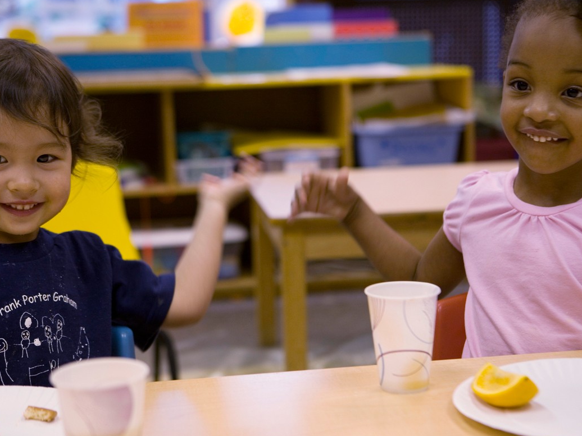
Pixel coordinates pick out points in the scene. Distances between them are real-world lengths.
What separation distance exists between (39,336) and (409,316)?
525mm

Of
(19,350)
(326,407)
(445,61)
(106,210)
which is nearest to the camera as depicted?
(326,407)

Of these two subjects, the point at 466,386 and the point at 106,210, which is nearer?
the point at 466,386

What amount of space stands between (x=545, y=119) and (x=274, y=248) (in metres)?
2.13

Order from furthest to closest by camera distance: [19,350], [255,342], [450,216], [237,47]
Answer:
[237,47] → [255,342] → [450,216] → [19,350]

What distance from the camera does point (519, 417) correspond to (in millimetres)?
697

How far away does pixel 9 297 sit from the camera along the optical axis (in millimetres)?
1019

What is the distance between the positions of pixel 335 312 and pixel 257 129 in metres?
1.04

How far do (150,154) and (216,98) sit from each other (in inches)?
16.7

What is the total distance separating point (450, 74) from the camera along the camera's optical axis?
342 centimetres

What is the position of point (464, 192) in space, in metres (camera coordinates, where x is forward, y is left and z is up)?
(1.22, -0.27, 0.04)

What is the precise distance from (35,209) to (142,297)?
213 mm

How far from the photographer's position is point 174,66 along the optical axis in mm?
3662

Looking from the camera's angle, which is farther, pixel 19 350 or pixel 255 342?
pixel 255 342

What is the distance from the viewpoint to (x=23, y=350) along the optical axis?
1.01 metres

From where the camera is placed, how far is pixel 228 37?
156 inches

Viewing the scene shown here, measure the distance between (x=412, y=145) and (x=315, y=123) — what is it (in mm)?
734

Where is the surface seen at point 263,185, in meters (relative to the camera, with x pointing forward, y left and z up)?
(2.35, 0.08, 0.10)

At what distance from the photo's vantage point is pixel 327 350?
292 cm

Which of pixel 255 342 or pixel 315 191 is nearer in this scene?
pixel 315 191

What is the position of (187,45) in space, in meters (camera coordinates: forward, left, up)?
(3.77, 0.51, 0.84)

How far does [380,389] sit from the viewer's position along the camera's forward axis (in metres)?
0.78

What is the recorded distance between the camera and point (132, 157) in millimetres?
3823
